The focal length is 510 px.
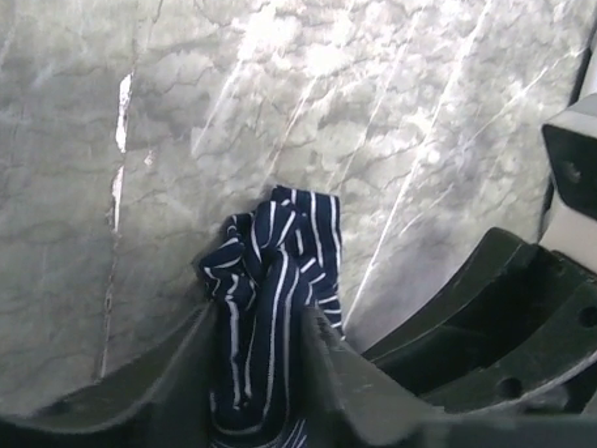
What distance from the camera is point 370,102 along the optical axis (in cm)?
19.5

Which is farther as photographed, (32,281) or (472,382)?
(472,382)

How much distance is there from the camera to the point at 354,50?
0.182 m

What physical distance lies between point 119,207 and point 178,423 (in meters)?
0.068

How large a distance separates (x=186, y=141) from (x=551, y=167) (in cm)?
14.4

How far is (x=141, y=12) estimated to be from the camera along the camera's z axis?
0.408ft

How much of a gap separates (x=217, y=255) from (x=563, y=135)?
0.129 meters

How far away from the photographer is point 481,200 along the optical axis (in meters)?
0.286

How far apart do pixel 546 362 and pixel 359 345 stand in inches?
3.55

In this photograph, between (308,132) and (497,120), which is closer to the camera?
(308,132)

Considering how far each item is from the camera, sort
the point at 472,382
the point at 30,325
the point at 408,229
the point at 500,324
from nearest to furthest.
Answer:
the point at 30,325
the point at 472,382
the point at 500,324
the point at 408,229

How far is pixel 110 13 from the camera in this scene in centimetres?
11.9

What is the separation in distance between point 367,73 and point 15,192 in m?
0.127

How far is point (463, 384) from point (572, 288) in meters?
0.052

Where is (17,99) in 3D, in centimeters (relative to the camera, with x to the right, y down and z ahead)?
(-6.1, -2.7, 10.9)

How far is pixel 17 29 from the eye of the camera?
10.6 centimetres

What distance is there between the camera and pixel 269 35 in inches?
6.05

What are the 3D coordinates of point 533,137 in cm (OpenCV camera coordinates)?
(14.1, -5.2, 31.5)

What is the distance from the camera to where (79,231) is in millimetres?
126

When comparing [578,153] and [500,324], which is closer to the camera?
[578,153]

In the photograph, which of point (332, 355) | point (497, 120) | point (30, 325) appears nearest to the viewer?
point (332, 355)

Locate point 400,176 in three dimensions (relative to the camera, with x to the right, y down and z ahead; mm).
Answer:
(44, -20, 223)

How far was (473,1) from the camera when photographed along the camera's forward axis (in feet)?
0.749
